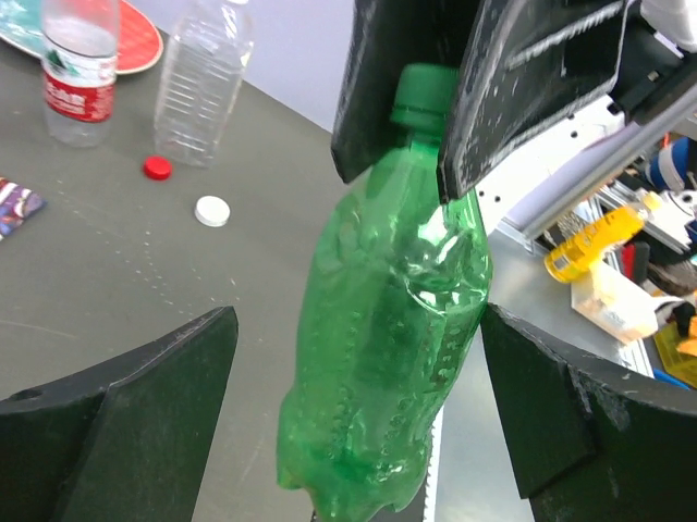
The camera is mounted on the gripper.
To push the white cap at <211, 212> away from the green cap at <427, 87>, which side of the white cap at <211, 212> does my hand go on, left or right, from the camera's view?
right
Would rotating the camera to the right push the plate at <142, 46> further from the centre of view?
yes
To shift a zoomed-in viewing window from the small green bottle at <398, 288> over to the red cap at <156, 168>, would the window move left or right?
left
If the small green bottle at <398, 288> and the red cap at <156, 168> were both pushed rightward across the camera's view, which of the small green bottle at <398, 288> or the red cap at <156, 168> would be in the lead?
the small green bottle
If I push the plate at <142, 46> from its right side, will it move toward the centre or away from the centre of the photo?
away from the centre
